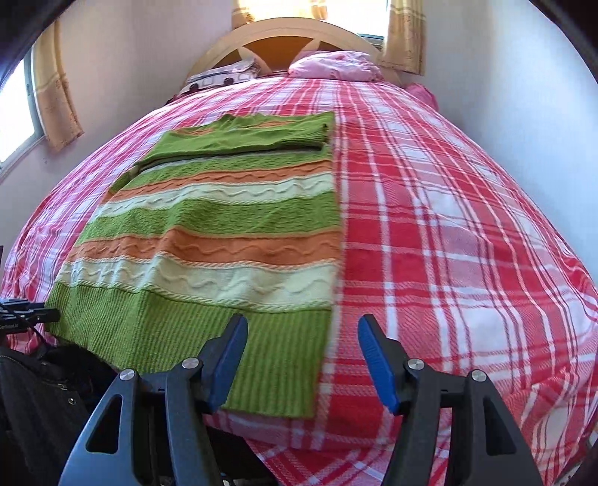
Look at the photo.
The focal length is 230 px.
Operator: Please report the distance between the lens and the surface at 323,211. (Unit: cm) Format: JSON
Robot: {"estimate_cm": 21.4}
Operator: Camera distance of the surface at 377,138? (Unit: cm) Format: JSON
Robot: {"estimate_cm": 37.5}
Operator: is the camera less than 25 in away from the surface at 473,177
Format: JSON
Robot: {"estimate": true}
